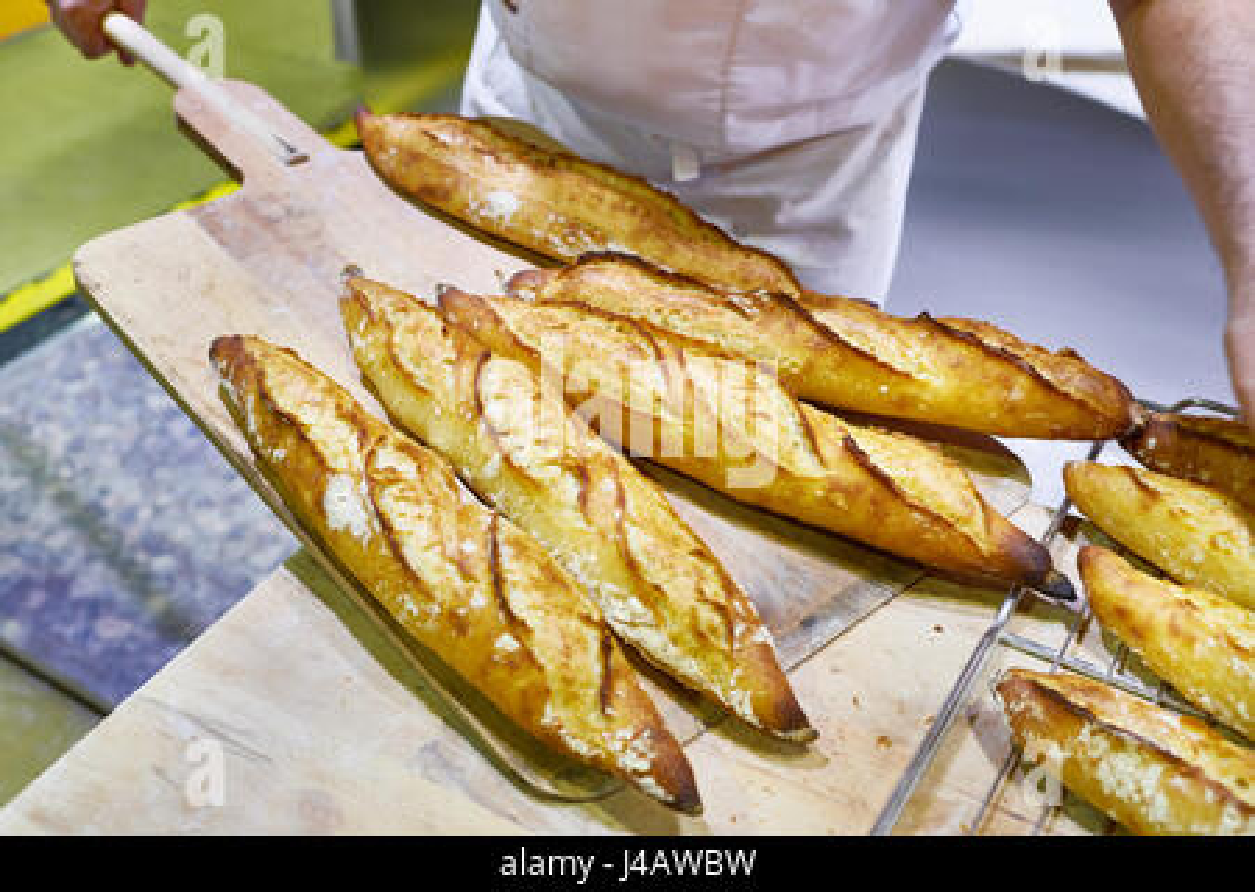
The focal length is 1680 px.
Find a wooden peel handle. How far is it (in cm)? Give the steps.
Location: (193, 82)
Endpoints: (107, 18), (302, 160)
Size in pixels = sqrt((302 - 107)^2 + (160 - 18)^2) = 241 px
True size ≈ 16.9 cm
Distance = focal length * true size / size in pixels = 1680 * 16.9 / 241 = 117.8 cm
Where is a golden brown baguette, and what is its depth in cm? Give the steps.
Location: (759, 436)
Endpoints: (442, 296), (1061, 581)
Size in pixels = sqrt((1061 - 442)^2 + (581 - 296)^2) = 681 px
True size ≈ 38.1 cm
Distance = focal length * true size / size in pixels = 1680 * 38.1 / 681 = 94.0 cm
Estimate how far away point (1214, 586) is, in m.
0.89
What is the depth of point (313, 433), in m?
0.92
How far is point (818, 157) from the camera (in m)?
1.16
